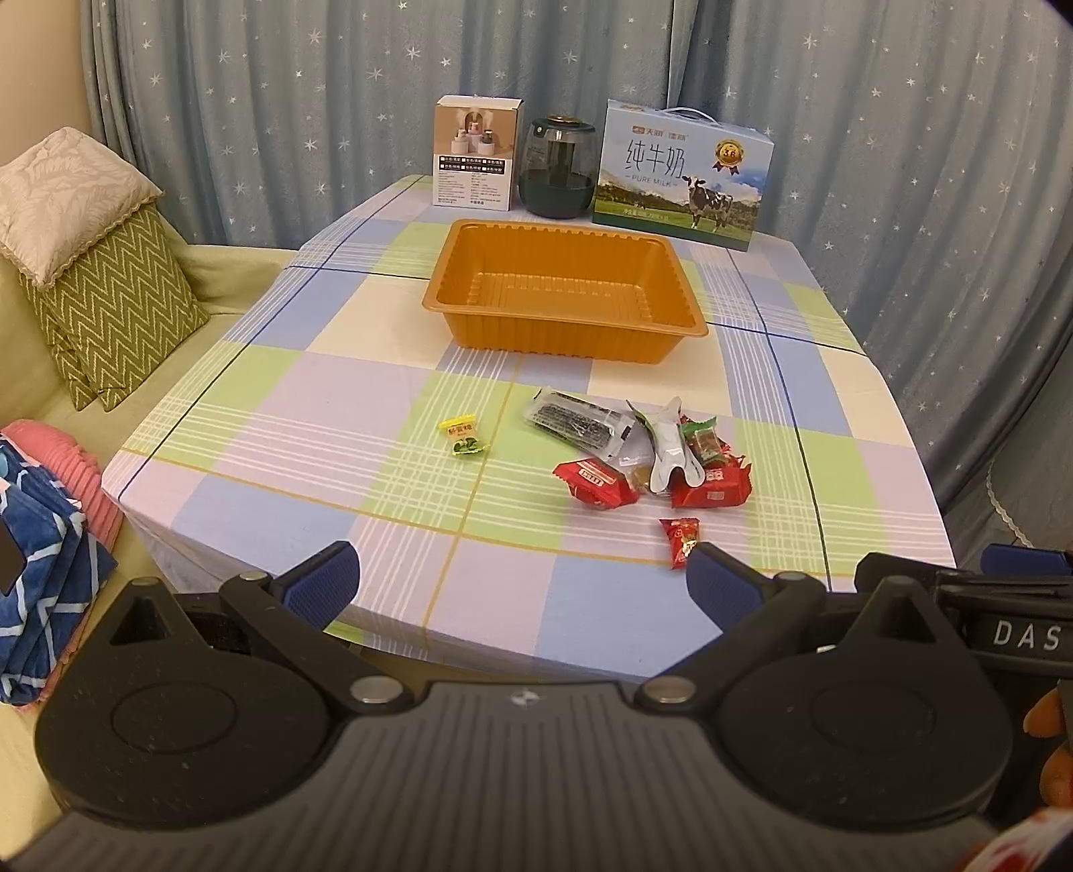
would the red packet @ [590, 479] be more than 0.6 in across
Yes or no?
yes
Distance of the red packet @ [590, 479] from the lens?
13.4 in
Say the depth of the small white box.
27.4 in
